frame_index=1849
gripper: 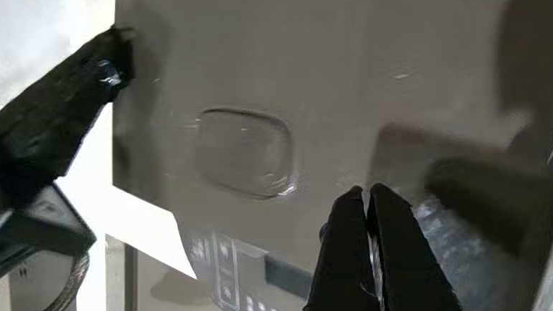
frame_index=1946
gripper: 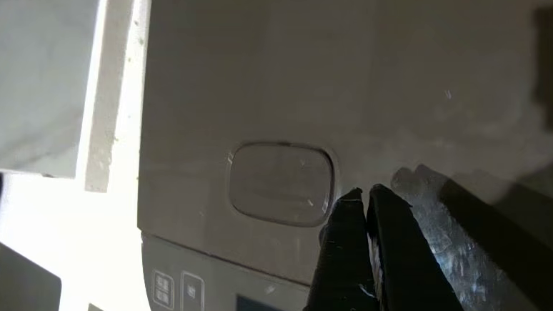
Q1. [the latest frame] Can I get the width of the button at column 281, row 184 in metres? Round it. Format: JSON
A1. {"estimate_m": 0.03}

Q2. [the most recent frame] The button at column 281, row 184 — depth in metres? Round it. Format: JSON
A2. {"estimate_m": 0.19}

